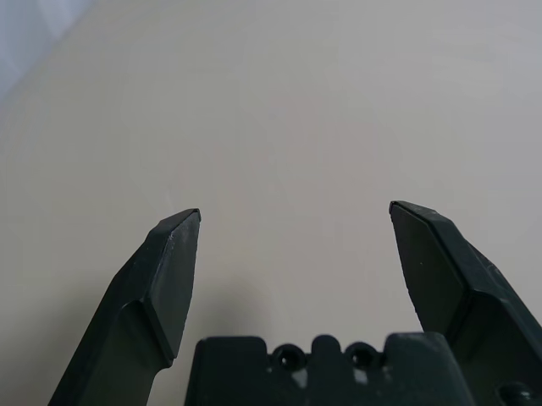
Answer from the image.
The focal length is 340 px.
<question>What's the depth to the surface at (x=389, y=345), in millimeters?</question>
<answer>62 millimeters</answer>
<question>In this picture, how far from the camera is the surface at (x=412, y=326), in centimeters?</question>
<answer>17.4 centimeters</answer>
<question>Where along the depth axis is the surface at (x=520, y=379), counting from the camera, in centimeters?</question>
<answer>6.7 centimeters</answer>
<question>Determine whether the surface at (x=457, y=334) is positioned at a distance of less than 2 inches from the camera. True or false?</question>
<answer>false</answer>
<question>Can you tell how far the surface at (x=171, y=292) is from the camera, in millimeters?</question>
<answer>94 millimeters</answer>
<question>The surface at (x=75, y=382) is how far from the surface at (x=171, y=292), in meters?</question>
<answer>0.034 meters</answer>
